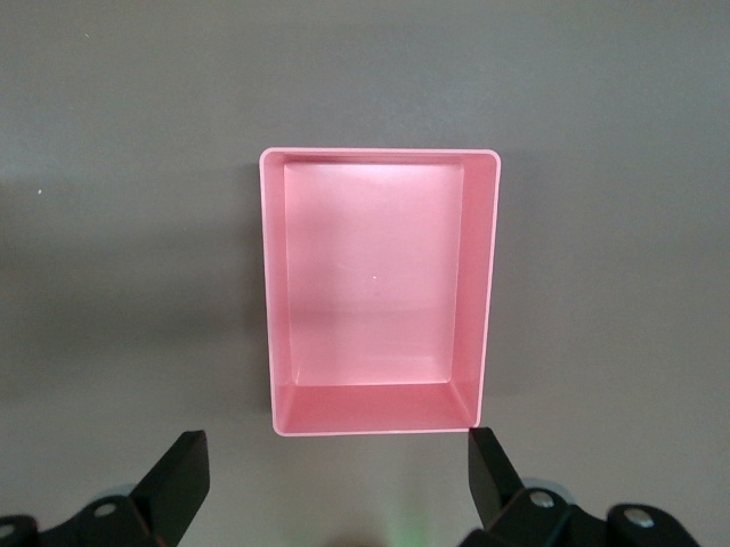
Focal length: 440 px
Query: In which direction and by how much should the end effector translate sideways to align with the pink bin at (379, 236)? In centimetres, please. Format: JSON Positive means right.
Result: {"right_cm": 2.9}
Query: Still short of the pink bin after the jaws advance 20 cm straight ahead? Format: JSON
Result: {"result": true}
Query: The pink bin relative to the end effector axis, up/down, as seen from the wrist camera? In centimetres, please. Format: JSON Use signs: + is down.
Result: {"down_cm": -6.3}
